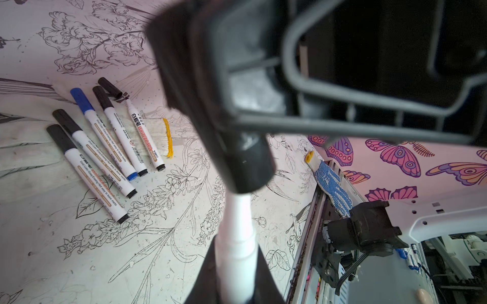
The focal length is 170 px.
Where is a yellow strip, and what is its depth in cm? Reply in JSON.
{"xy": [166, 122], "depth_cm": 30.3}
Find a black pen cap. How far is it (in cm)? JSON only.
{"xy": [59, 114], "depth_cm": 21.4}
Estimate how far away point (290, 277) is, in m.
0.323
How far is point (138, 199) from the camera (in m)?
0.237
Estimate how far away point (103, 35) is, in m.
0.324
